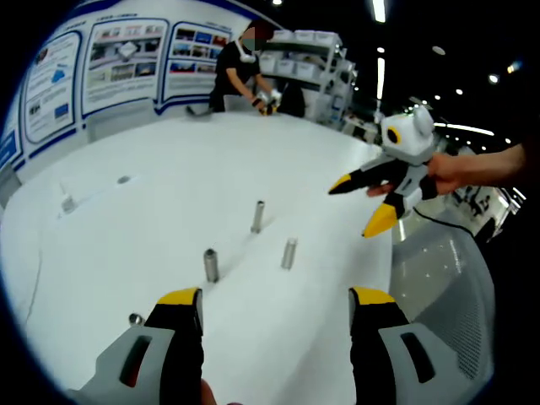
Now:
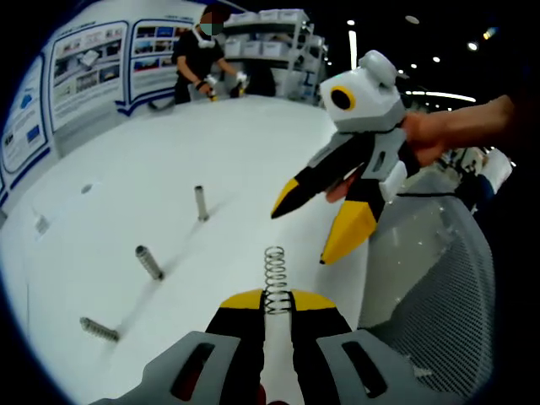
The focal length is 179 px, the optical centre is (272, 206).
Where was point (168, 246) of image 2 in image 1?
[222, 251]
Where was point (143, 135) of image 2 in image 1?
[183, 138]
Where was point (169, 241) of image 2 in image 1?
[222, 247]
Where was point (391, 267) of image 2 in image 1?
[408, 288]
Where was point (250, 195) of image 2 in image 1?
[295, 214]
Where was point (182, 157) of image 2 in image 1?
[227, 168]
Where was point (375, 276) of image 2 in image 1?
[395, 295]
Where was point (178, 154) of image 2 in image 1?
[223, 164]
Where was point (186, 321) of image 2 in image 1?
[240, 321]
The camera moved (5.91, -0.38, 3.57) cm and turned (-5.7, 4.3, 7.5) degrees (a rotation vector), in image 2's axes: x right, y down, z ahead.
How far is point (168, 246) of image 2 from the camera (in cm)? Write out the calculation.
Match in image 1: (222, 251)
Lens distortion: too large to triangulate
Estimated depth ~ 21.2 cm
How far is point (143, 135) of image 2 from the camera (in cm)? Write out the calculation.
Match in image 1: (183, 138)
Lens distortion: too large to triangulate
Estimated depth ~ 51.0 cm
